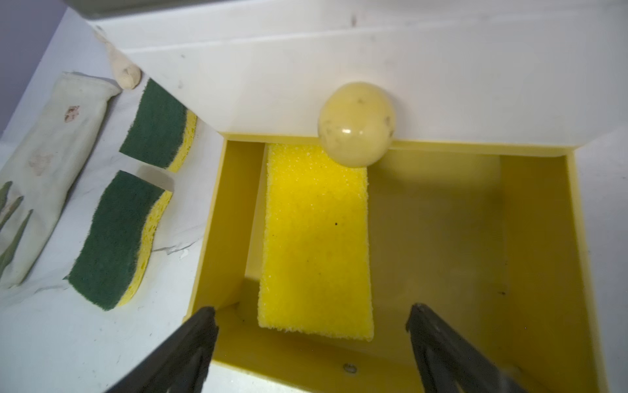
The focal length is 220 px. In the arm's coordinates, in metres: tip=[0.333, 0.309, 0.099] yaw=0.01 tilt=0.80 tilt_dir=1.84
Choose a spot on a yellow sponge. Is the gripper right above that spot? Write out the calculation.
Yellow sponge: at (315, 281)
Where the gripper would land: (329, 303)
Gap right in the image ≈ -0.008 m
Gap up in the image ≈ 0.011 m
Image right, in the arm's axes = (cos(yaw), sin(yaw)) = (cos(0.01), sin(0.01)) = (1.000, 0.010)
Image up, in the arm's axes = (-sin(yaw), cos(yaw)) = (-0.010, 1.000)
Move = gap right × image right + gap up × image up = -0.008 × (1.000, 0.010) + 0.011 × (-0.010, 1.000) = (-0.008, 0.011) m
New position = tip + move = (0.333, 0.309) + (-0.008, 0.011) = (0.325, 0.320) m
Length of the move = √((-0.008)² + 0.011²) = 0.014 m
Lined up (within 0.02 m)? 0.014 < 0.02, so yes
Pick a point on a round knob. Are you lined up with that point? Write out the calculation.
Round knob: at (356, 118)
Where the gripper would land: (329, 303)
Gap right in the image ≈ 0.025 m
Gap up in the image ≈ 0.064 m
Image right, in the arm's axes = (cos(yaw), sin(yaw)) = (cos(0.01), sin(0.01)) = (1.000, 0.010)
Image up, in the arm's axes = (-sin(yaw), cos(yaw)) = (-0.010, 1.000)
Move = gap right × image right + gap up × image up = 0.025 × (1.000, 0.010) + 0.064 × (-0.010, 1.000) = (0.024, 0.064) m
New position = tip + move = (0.333, 0.309) + (0.024, 0.064) = (0.357, 0.373) m
Length of the move = √(0.024² + 0.064²) = 0.068 m
Lined up (within 0.02 m)? 0.068 ≥ 0.02, so no
